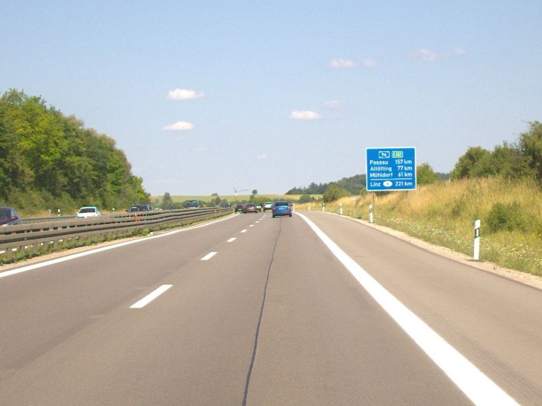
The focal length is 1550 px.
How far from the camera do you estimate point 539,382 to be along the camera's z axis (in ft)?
42.5

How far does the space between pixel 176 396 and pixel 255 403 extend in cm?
83

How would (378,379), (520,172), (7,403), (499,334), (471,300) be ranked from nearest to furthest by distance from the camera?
(7,403) < (378,379) < (499,334) < (471,300) < (520,172)

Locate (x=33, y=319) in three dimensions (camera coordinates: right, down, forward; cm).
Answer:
(-301, 146, 1976)

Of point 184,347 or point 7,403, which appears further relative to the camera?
point 184,347

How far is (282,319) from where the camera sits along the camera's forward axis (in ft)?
63.6

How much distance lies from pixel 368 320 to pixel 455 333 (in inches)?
68.4

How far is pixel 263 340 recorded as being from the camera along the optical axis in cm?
1662

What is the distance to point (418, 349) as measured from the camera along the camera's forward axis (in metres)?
15.7

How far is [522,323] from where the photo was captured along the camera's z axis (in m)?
19.0

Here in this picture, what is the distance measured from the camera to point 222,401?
38.1 feet

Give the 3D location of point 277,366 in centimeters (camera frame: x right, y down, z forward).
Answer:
(6, 147, 1409)

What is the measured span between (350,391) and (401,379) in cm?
89

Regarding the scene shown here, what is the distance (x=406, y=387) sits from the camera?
1251 cm

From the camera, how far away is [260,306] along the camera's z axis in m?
21.7

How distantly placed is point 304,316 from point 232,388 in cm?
736

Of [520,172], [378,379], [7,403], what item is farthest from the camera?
[520,172]

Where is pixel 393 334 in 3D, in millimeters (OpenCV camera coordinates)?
(1373, 1462, 17375)

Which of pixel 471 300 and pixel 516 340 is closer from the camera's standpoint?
pixel 516 340

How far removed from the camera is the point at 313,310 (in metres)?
20.7

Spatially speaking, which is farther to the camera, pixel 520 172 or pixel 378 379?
pixel 520 172

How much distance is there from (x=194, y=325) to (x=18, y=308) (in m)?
3.81

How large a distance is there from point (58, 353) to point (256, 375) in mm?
2667
